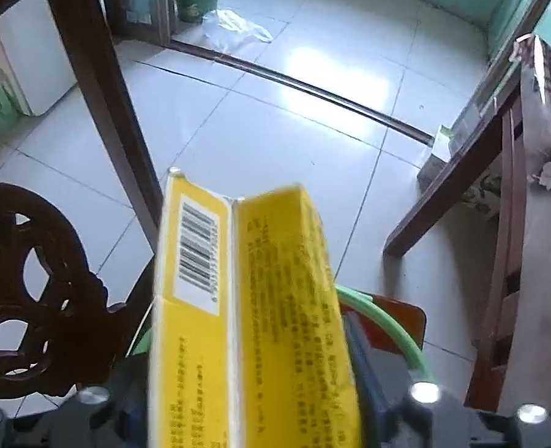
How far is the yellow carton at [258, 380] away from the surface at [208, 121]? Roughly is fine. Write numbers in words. Forty-nine inches.
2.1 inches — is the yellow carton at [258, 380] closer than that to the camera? Nope.
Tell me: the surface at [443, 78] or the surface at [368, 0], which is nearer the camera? The surface at [443, 78].
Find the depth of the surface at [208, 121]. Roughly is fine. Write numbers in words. Forty-nine inches.
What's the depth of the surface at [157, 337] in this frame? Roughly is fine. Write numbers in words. Three inches.
